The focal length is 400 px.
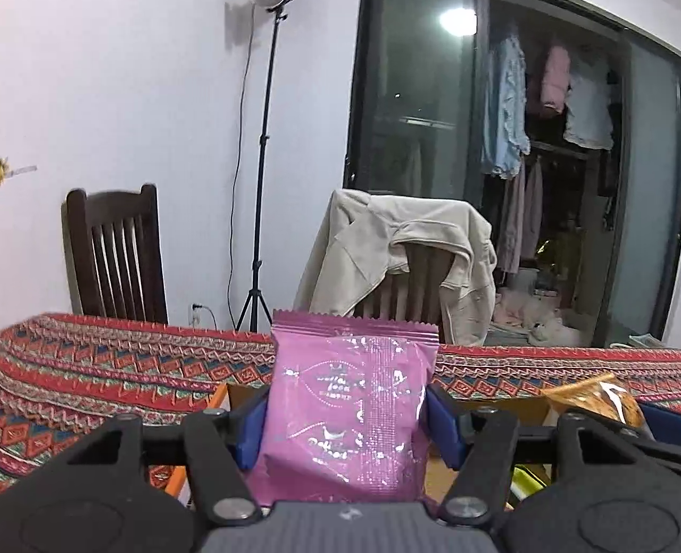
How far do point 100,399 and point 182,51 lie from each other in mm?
1185

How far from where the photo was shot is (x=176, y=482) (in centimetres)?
20.5

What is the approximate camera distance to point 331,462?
0.394 ft

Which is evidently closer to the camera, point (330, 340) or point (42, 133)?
point (330, 340)

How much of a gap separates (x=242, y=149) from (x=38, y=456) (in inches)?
61.97

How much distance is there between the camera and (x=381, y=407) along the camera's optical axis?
13.5 centimetres

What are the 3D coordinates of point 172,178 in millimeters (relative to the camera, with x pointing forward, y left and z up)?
(1195, 551, 323)

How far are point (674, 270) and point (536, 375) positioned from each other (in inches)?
97.05

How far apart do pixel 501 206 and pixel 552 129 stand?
0.793m

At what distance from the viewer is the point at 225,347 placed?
570 mm

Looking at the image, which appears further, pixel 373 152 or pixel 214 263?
pixel 373 152

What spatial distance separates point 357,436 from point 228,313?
176.0 centimetres

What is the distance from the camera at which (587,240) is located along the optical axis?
3.368m

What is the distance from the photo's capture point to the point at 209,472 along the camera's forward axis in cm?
6.9

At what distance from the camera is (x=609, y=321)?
2.175 m

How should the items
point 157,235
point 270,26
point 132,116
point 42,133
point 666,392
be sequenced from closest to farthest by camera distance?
1. point 666,392
2. point 42,133
3. point 132,116
4. point 157,235
5. point 270,26

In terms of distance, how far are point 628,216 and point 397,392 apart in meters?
2.593

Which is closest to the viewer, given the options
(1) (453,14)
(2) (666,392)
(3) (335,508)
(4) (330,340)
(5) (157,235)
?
(3) (335,508)

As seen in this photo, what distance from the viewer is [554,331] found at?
2620 millimetres

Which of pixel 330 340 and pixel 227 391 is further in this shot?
pixel 227 391

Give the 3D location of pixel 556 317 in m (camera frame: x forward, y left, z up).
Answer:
(3.067, -1.867, -0.341)

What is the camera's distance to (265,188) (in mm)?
1741

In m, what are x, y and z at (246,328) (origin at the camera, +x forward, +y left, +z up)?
(1.867, 0.455, -0.246)
